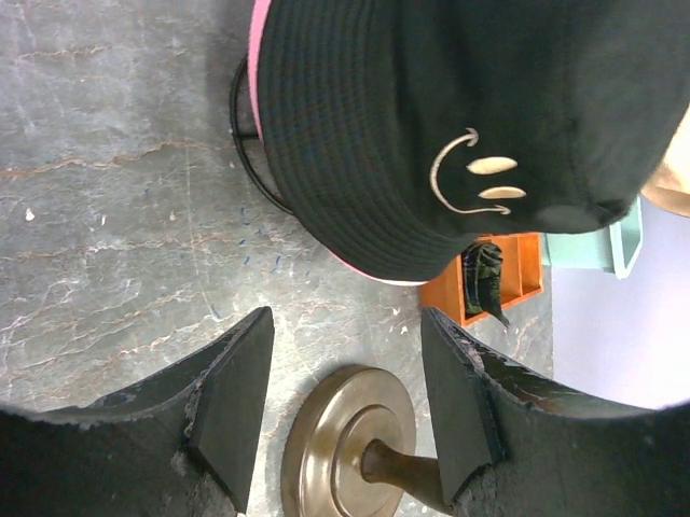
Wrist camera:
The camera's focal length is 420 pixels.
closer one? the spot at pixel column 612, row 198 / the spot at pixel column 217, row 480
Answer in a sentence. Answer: Measured from the camera, the closer of the spot at pixel column 612, row 198 and the spot at pixel column 217, row 480 is the spot at pixel column 217, row 480.
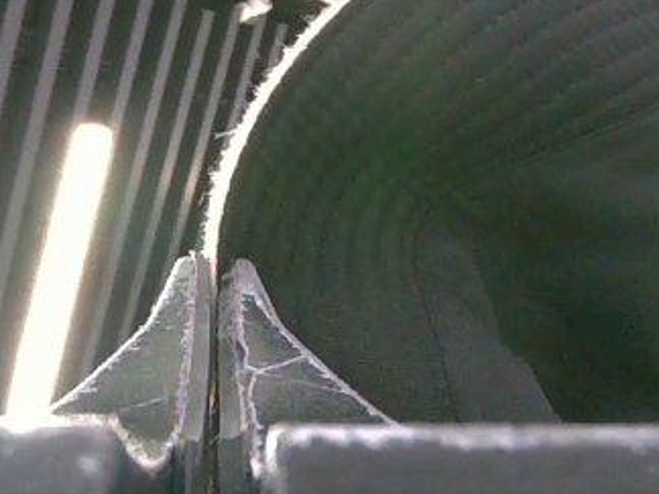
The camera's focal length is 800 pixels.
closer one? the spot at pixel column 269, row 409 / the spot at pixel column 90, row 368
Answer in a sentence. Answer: Measured from the camera, the closer of the spot at pixel column 269, row 409 and the spot at pixel column 90, row 368 is the spot at pixel column 269, row 409.
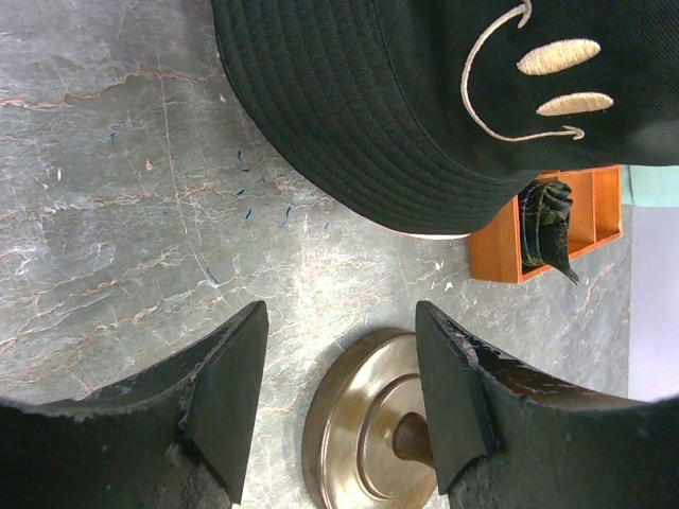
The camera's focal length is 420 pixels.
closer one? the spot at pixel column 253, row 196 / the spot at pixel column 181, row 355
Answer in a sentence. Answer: Measured from the camera, the closer of the spot at pixel column 253, row 196 and the spot at pixel column 181, row 355 is the spot at pixel column 181, row 355.
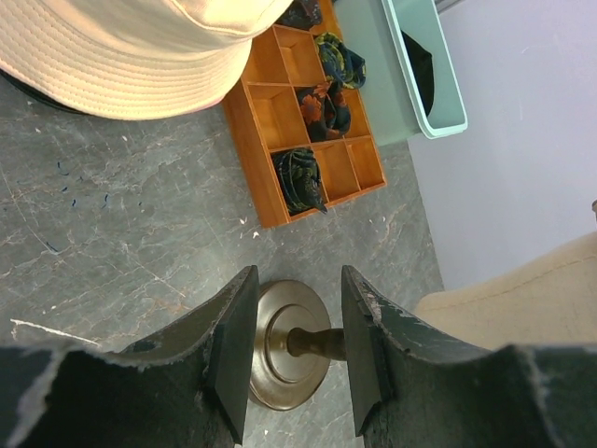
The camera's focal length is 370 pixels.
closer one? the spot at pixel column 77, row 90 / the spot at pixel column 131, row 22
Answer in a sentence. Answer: Measured from the camera, the closer of the spot at pixel column 77, row 90 and the spot at pixel column 131, row 22 is the spot at pixel column 131, row 22.
